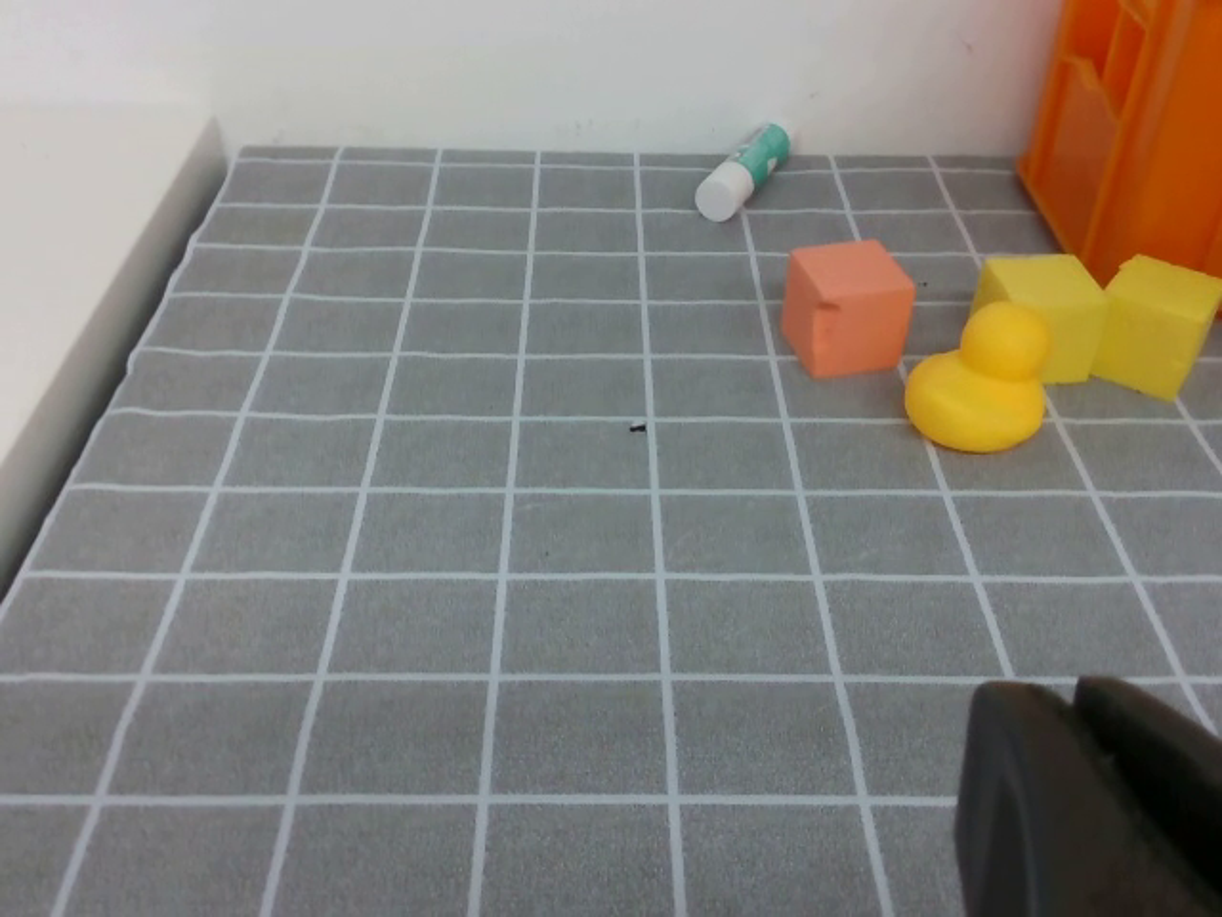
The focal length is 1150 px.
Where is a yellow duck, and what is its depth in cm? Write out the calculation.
Pixel: (974, 400)
Edge pixels: (969, 452), (984, 307)
Apparent size = sqrt((984 - 969)^2 + (452 - 307)^2) = 146 px
Physical size: about 5.2 cm
Depth = focal length * physical size / apparent size = 1150 * 5.2 / 146 = 41.0 cm
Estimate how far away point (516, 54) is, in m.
0.560
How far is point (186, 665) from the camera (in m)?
0.337
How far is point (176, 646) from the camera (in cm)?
34.3
